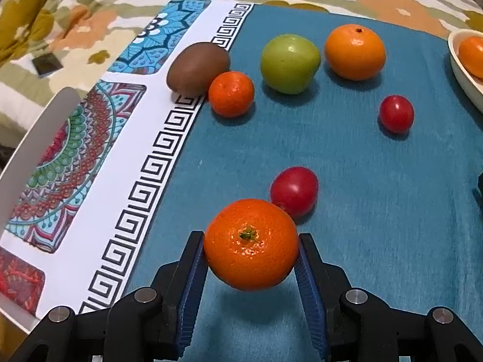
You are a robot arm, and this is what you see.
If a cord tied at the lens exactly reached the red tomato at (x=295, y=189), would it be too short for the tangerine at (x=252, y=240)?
No
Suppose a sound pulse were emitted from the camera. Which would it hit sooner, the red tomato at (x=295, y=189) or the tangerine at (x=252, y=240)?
The tangerine
